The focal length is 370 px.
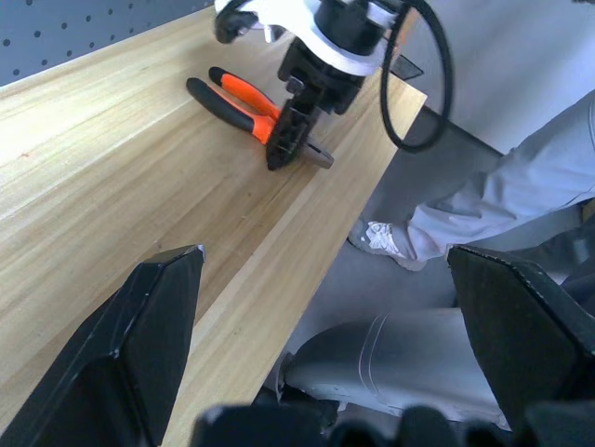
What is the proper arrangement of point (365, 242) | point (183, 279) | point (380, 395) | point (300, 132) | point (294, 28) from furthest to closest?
point (365, 242) → point (380, 395) → point (300, 132) → point (294, 28) → point (183, 279)

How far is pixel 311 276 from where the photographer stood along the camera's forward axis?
0.928 feet

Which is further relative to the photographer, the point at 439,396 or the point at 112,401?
the point at 439,396

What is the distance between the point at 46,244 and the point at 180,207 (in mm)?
90

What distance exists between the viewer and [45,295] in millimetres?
217

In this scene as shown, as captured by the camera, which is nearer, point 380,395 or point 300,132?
point 300,132

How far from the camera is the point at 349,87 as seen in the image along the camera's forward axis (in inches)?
10.26

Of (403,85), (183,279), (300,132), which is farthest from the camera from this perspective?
(403,85)

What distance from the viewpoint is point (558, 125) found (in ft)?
2.497

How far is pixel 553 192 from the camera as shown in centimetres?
79.1

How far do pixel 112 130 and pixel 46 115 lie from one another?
0.048m

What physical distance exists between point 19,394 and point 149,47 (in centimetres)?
32.4

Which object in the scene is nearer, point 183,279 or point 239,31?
point 183,279

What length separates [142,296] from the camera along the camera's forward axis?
0.069 metres

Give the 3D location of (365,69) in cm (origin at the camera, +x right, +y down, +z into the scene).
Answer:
(4.5, -10.1, 23.8)

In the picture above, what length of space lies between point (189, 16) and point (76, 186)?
0.910 feet

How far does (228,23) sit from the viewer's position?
0.245m

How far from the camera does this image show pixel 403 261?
110.7cm

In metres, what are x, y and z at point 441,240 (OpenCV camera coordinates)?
(0.393, 0.043, 0.998)

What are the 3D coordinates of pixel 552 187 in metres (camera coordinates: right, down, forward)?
(0.554, -0.081, 0.785)

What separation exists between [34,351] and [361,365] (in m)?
0.288

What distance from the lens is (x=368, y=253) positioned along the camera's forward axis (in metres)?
1.132
